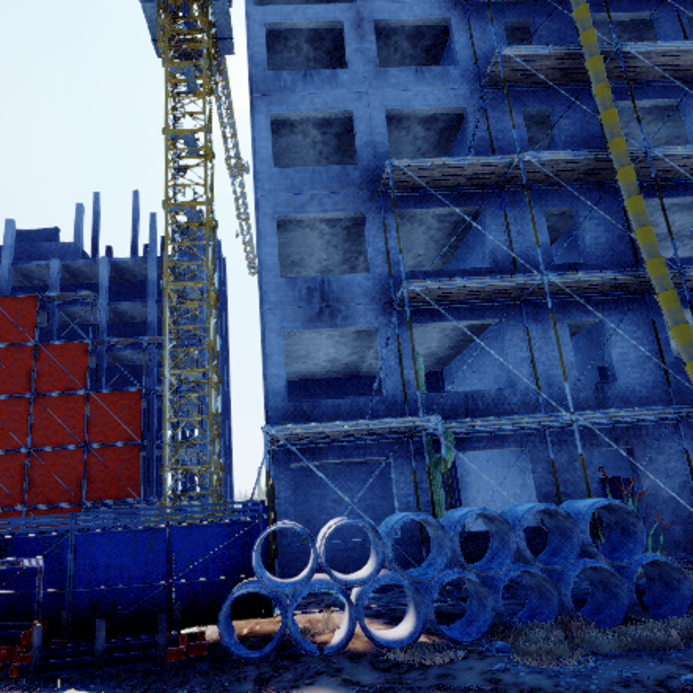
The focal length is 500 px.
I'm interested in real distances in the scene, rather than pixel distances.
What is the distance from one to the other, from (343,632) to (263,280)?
33.8 feet

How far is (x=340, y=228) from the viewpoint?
1865 centimetres

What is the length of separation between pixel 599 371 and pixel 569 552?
10765 millimetres

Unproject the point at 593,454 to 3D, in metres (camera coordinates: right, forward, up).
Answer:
(7.15, 15.13, -3.22)

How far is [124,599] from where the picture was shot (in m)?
9.74

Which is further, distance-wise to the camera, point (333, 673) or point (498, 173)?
point (498, 173)

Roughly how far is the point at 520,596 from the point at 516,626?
3.24 m

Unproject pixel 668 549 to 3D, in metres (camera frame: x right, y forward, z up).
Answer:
(8.97, 14.51, -5.72)

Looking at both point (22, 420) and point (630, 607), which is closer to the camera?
point (630, 607)

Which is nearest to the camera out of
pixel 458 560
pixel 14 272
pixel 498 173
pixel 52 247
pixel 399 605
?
pixel 458 560

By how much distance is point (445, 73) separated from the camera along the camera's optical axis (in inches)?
747

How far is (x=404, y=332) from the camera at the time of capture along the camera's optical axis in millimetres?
15726

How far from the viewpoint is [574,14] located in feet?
56.9

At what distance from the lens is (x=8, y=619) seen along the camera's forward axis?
9.81m

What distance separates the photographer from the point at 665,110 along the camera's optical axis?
2086 centimetres

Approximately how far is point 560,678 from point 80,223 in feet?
166

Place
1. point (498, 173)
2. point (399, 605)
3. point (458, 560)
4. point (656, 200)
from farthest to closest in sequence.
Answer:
1. point (656, 200)
2. point (498, 173)
3. point (399, 605)
4. point (458, 560)

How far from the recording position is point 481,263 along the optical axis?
18.8 meters

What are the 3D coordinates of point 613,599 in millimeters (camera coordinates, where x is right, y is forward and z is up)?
(5026, 9676, -4819)

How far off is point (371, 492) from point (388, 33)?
18.7 metres

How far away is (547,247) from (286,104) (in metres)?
10.1

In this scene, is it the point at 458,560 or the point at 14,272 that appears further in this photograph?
the point at 14,272

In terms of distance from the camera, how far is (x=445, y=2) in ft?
65.7
